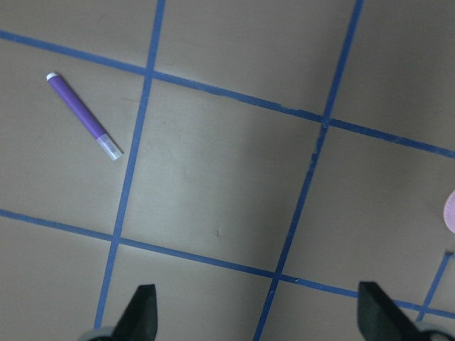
From the wrist cam's point of view, where is the purple pen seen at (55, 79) relative to the gripper's aim, horizontally and vertically?
=> Move 23.4 cm to the left and 14.4 cm up.
how far is the purple pen in front of gripper along the direction its pointing
=> About 27.3 cm, forward only.
